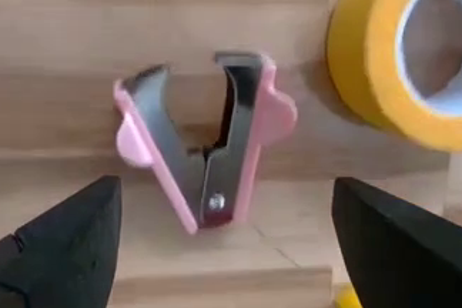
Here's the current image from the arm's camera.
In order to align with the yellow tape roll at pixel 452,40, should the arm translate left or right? right
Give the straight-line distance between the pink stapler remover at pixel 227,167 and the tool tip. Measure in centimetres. 2.9
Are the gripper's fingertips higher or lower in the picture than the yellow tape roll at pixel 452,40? Lower
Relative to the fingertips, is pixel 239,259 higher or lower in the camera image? Lower
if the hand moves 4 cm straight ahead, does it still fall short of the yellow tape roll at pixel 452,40 Yes
